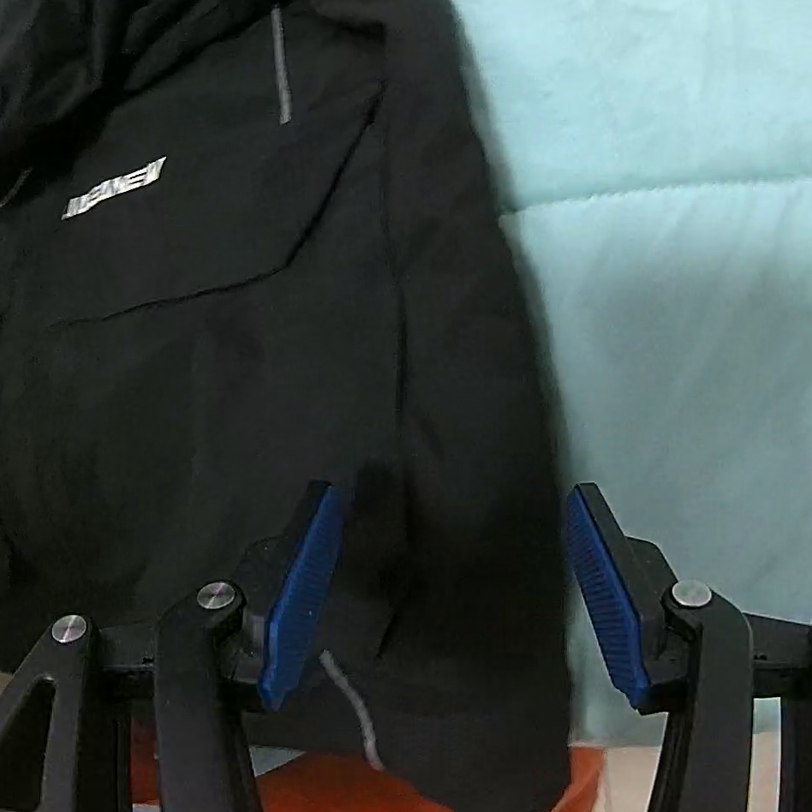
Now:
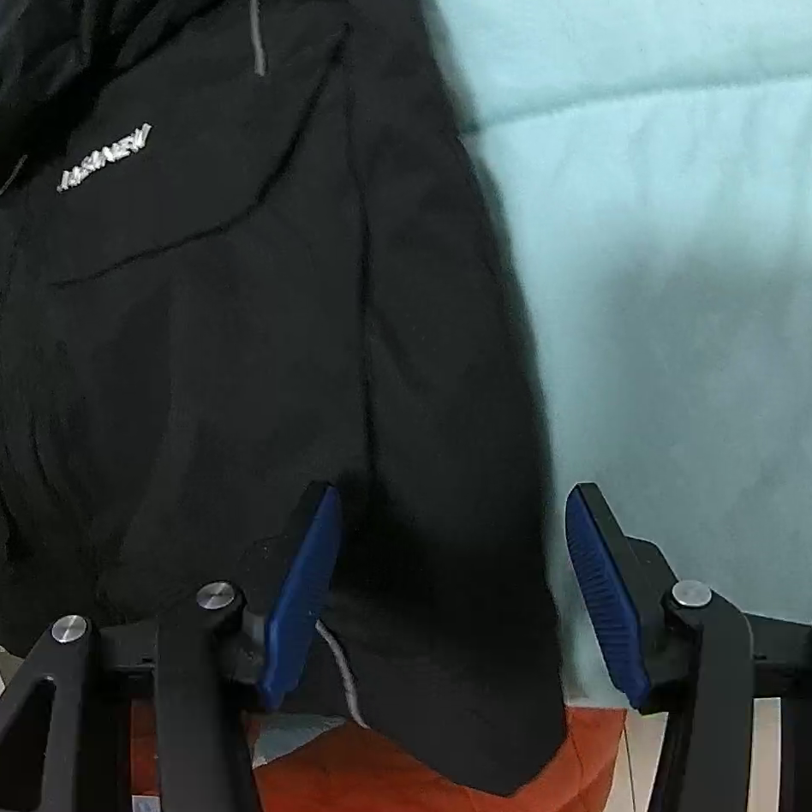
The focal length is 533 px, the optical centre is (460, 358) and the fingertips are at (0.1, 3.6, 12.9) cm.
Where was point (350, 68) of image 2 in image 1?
[384, 128]
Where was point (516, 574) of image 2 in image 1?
[529, 622]
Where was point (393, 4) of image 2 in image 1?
[431, 62]
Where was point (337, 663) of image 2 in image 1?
[356, 711]
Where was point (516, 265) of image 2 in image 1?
[551, 357]
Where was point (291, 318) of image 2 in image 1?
[320, 391]
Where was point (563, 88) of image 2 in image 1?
[603, 175]
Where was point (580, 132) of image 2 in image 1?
[619, 223]
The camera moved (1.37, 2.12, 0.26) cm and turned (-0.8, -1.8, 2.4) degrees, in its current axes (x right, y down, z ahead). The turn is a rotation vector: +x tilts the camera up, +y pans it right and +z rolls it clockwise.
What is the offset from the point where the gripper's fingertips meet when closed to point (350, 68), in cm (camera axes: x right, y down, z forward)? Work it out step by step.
Match in image 1: (384, 128)
Lens distortion: too large to triangulate
Estimated depth ≈ 14.6 cm
Right of the camera ≈ -3.4 cm
Down from the camera ≈ -9.1 cm
From the fingertips = (right, down, depth) − fingertips = (-3.4, -9.1, 14.6) − (0.1, 3.6, 12.9) = (-3.5, -12.7, 1.7) cm
Is that point where the fingertips would close? no
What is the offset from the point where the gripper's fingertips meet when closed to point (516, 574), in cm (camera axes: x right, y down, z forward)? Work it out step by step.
Match in image 1: (529, 622)
Lens distortion: too large to triangulate
Estimated depth ≈ 13.5 cm
Right of the camera ≈ 1.5 cm
Down from the camera ≈ 5.8 cm
From the fingertips = (right, down, depth) − fingertips = (1.5, 5.8, 13.5) − (0.1, 3.6, 12.9) = (1.4, 2.2, 0.6) cm
Is that point where the fingertips would close? no
